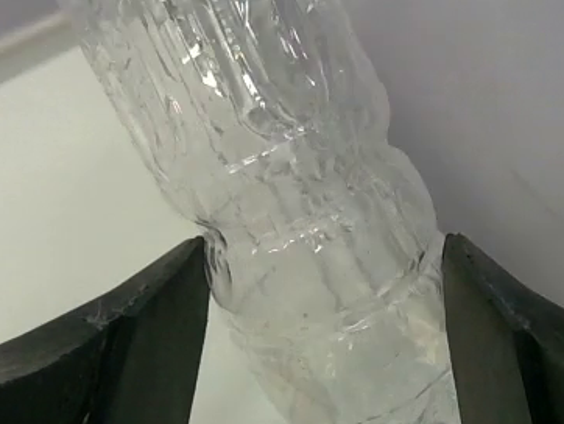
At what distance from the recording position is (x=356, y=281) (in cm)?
17.3

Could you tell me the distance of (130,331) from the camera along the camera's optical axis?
0.097m

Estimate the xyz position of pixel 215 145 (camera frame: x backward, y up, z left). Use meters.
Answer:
(-0.165, 0.018, 0.017)

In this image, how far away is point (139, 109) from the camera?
159 millimetres

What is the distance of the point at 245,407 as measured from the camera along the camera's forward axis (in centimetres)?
30.8

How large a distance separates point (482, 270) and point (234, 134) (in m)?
0.078

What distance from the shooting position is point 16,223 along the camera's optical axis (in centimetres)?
34.9

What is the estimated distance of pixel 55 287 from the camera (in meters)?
0.334

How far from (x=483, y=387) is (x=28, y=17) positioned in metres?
0.375

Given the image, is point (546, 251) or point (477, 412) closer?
point (477, 412)

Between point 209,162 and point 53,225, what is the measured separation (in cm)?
21.1

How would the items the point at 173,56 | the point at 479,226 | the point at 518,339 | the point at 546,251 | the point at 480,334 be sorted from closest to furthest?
1. the point at 518,339
2. the point at 480,334
3. the point at 173,56
4. the point at 546,251
5. the point at 479,226

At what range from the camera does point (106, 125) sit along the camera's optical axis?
14.47 inches

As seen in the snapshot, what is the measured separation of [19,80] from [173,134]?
266 mm

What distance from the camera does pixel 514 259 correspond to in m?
0.319

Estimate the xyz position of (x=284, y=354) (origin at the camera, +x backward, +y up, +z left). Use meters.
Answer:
(-0.165, -0.037, -0.001)

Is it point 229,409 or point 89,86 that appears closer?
point 229,409
